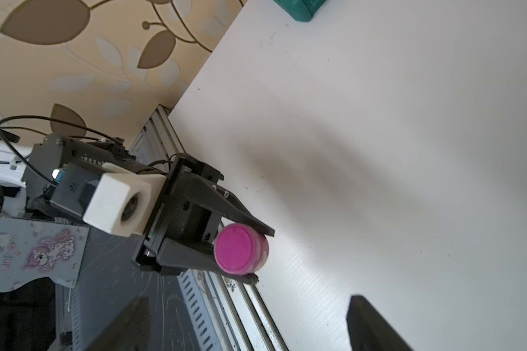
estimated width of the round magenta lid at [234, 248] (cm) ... 3.2
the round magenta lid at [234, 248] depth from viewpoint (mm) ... 187
